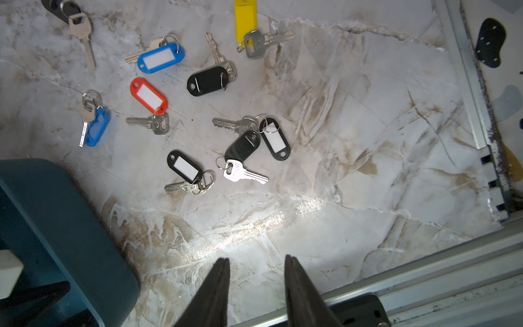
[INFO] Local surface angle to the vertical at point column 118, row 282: 10°
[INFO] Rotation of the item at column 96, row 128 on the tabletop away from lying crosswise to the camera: 50°
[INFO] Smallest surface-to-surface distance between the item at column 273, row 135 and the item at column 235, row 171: 1 in
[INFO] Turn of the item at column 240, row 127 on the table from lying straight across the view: 2°
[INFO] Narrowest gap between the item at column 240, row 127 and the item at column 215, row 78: 1 in
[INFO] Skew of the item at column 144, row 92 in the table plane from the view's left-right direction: 39°
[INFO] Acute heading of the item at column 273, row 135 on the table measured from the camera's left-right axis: 61°
